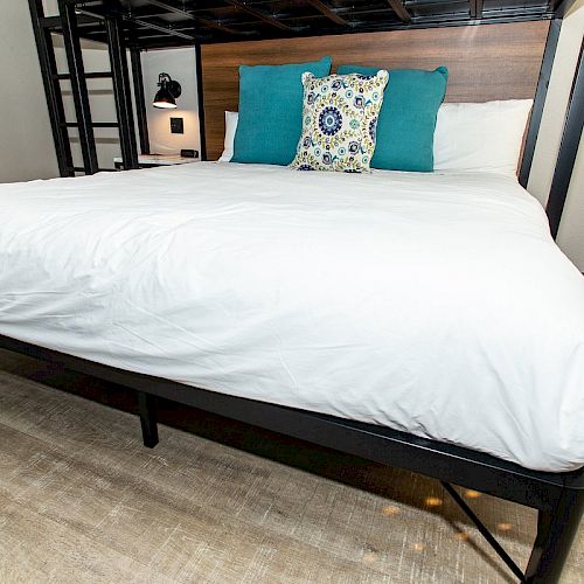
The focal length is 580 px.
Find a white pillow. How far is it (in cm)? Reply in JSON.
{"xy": [480, 136], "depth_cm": 257.7}
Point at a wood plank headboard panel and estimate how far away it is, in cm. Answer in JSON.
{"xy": [393, 49], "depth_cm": 294.2}
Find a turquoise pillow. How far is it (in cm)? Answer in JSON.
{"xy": [407, 117], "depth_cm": 252.1}
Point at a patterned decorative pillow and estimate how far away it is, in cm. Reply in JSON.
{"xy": [339, 122], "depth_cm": 243.3}
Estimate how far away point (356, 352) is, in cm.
136.7
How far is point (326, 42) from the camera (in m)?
3.06
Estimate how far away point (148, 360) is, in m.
1.57
